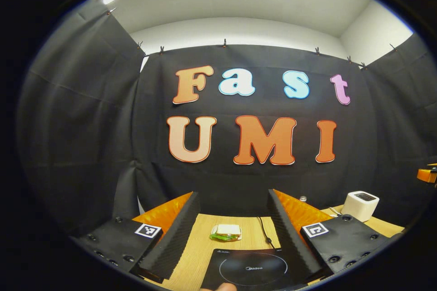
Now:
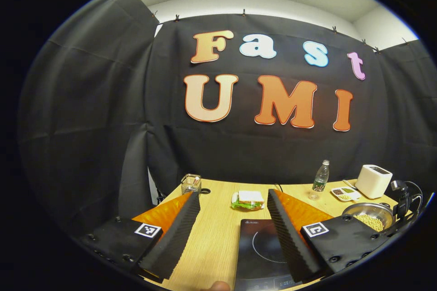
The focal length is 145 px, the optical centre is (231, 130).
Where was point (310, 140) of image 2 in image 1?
[292, 174]
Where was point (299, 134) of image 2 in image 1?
[280, 171]
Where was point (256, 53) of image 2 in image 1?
[235, 91]
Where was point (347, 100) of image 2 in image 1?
[330, 130]
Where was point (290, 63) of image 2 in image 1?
[269, 99]
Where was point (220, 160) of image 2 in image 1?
[203, 196]
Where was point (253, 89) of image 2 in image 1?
[231, 130]
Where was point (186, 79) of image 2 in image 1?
[169, 121]
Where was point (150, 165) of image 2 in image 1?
[140, 197]
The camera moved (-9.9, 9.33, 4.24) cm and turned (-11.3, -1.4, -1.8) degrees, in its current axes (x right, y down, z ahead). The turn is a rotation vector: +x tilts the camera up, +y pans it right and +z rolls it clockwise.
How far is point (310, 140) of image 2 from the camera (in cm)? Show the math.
In image 1: (292, 174)
Lens distortion: too large to triangulate
Depth ≈ 78.0 cm
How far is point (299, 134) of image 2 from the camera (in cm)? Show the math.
In image 1: (280, 171)
Lens distortion: too large to triangulate
Depth ≈ 78.3 cm
